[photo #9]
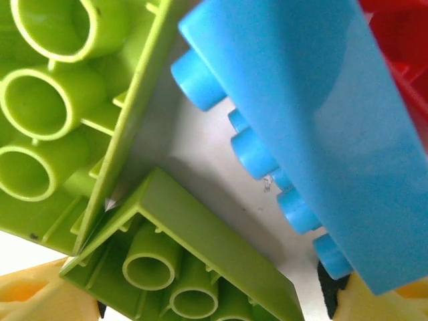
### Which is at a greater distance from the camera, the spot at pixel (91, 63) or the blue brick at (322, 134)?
Looks like the spot at pixel (91, 63).

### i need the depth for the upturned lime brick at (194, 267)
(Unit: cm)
I'd estimate 7.4 centimetres.

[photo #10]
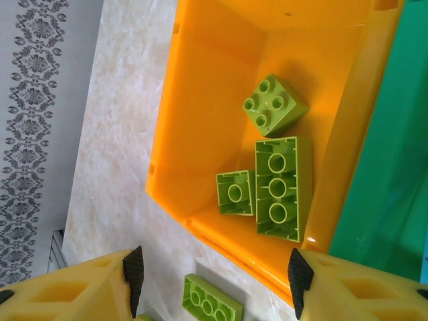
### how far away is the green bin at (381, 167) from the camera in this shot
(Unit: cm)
8.0 centimetres, roughly.

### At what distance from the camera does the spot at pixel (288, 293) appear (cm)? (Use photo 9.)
8.6 centimetres, roughly.

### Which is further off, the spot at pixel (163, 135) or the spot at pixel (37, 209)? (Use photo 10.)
The spot at pixel (37, 209) is more distant.

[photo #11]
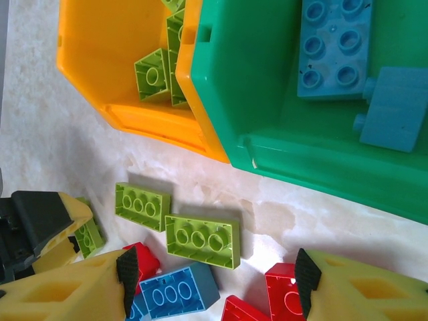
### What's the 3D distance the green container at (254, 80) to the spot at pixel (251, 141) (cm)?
Approximately 3.0 centimetres.

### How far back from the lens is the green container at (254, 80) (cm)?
It's 12.6 centimetres away.

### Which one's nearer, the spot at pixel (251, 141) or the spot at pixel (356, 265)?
The spot at pixel (356, 265) is in front.

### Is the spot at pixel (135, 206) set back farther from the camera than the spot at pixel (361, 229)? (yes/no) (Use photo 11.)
yes

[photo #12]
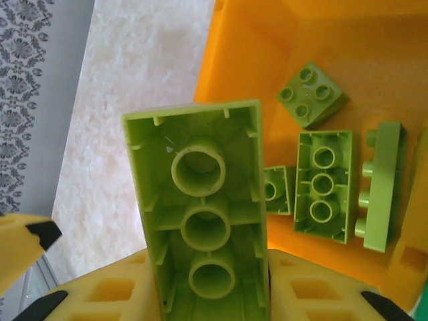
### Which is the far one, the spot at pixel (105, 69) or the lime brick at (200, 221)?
That's the spot at pixel (105, 69).

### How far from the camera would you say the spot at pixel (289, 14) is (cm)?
The camera is 17.4 centimetres from the spot at pixel (289, 14).

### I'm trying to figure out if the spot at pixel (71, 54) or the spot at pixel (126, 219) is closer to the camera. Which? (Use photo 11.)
The closer one is the spot at pixel (71, 54).

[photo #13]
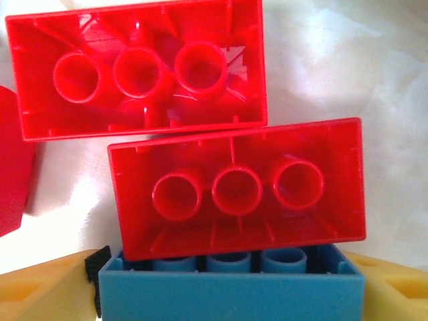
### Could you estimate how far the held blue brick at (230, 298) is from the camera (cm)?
Somewhere near 6.1 centimetres.

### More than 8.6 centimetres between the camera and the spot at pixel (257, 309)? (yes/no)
no

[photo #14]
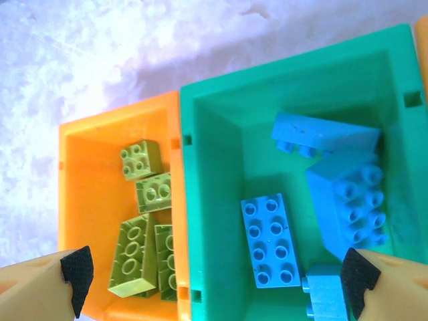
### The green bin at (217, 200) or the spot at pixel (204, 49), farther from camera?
The spot at pixel (204, 49).

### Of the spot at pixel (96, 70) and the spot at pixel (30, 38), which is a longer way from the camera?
The spot at pixel (30, 38) is the more distant one.

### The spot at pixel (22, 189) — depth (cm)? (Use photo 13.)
Roughly 8.7 centimetres from the viewpoint.

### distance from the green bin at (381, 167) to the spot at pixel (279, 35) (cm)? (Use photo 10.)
Estimated: 14.8 centimetres.

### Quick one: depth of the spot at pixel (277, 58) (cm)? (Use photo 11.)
Maybe 14.0 centimetres.

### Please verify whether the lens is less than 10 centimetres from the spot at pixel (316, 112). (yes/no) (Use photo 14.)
no

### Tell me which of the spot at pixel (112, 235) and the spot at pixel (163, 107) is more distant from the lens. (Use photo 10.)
The spot at pixel (112, 235) is farther.

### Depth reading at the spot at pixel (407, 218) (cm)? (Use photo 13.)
I'd say 9.0 centimetres.

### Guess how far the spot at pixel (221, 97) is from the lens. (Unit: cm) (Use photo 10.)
18.7 centimetres or so.

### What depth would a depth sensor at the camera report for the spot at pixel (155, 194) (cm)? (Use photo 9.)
I'd say 6.4 centimetres.

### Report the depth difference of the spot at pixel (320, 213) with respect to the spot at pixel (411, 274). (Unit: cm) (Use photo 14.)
Roughly 9.0 centimetres.

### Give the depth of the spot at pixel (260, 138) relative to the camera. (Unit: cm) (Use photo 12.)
The spot at pixel (260, 138) sits about 6.2 centimetres away.

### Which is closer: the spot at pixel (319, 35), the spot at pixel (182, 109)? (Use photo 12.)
The spot at pixel (182, 109) is the nearer one.

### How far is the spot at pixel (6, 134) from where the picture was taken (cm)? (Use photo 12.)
45.6 centimetres, roughly.

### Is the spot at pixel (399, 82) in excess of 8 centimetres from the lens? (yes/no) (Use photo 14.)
yes

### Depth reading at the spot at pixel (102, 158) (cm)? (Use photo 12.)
Its depth is about 37.9 centimetres.

